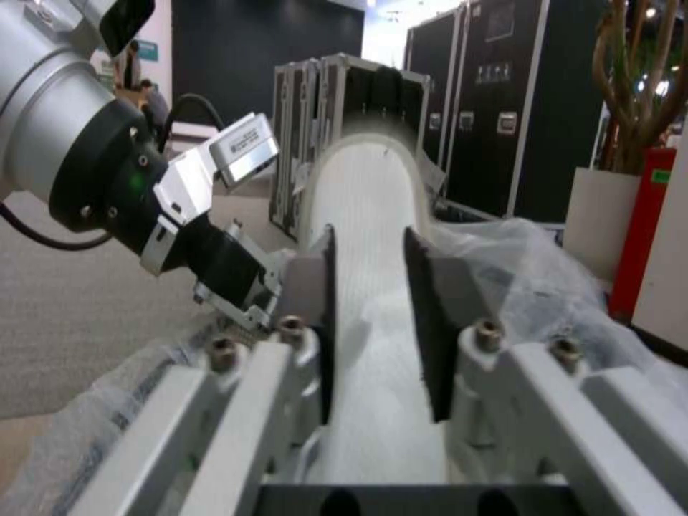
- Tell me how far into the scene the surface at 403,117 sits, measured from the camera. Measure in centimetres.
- 166.2cm
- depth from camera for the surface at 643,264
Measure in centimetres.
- 143.1cm
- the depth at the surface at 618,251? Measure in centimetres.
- 158.2cm
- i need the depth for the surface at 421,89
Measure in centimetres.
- 166.0cm
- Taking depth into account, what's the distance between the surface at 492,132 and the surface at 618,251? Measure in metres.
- 1.086m
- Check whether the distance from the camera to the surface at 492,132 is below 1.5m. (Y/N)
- N
